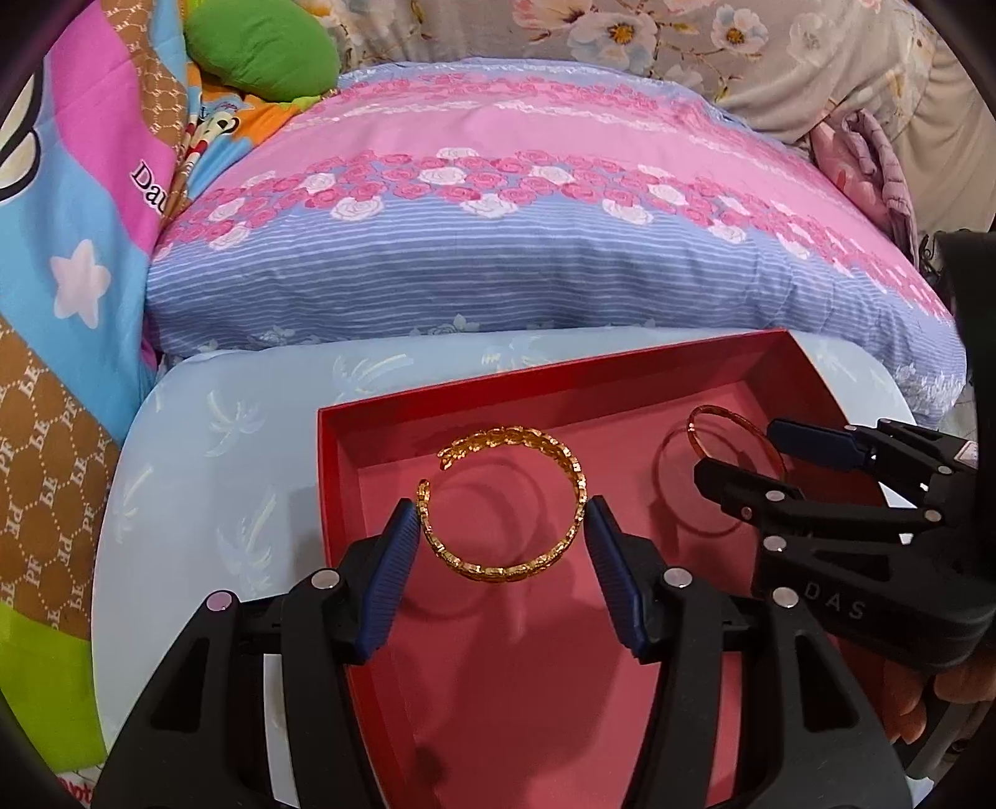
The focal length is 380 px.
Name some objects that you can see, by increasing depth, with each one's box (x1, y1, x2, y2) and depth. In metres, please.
red box: [318, 332, 883, 809]; 0.117 m
colorful patterned blanket: [147, 59, 964, 424]; 0.244 m

